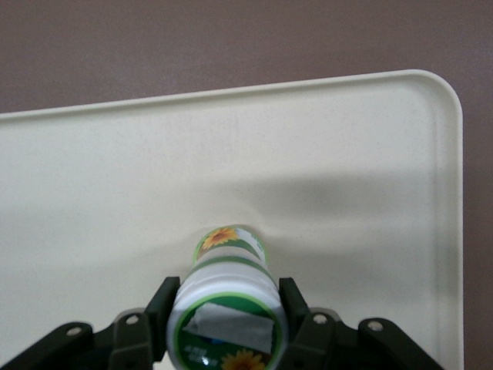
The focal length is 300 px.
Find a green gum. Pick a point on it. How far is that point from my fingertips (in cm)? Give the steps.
Where the fingertips would meet: pixel (231, 287), depth ≈ 15.5 cm
Green gum: pixel (226, 308), depth ≈ 12.4 cm
Ahead = object depth − fingertip depth = 12.4 − 15.5 = -3.1 cm
Right of the fingertips ≈ 0.0 cm
Down from the fingertips ≈ -0.2 cm
Total distance = √(ahead² + right² + down²) = √((-3.1)² + 0.0² + (-0.2)²) = 3.1 cm
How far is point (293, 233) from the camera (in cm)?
21.7
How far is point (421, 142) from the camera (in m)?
0.208
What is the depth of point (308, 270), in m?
0.221
